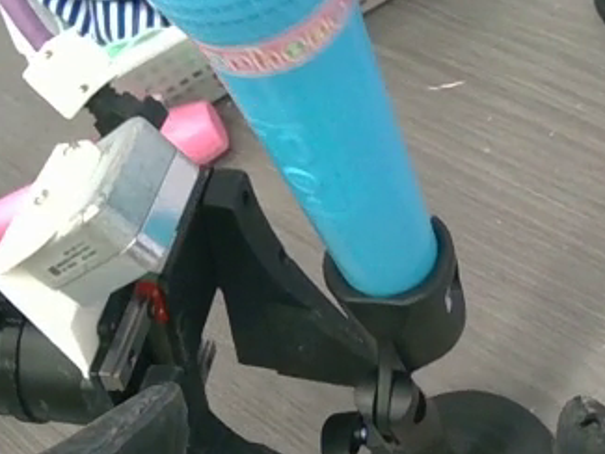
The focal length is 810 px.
Depth of the point at (x=518, y=240) from the viewer (cm)? A rough figure will do. Don't use digits.
Forty-eight centimetres

Which has more distance from the camera: the point at (x=356, y=133) or the point at (x=222, y=415)?
The point at (x=222, y=415)

Between the point at (x=518, y=240) and the point at (x=136, y=224), what's the distance (cm)? A rough figure will do. Don't use digits.
Thirty-one centimetres

I need to know which is nearer the camera, the point at (x=136, y=224) or the point at (x=38, y=164).
The point at (x=136, y=224)

Is the point at (x=302, y=123) in front of the point at (x=82, y=233), as seen from the camera? Write 1 for yes and 0 for no.
1

For the log: distance between the point at (x=82, y=233) and the point at (x=222, y=415) (cm)? A rough figure will do. Don't use digits.
Twenty-nine centimetres

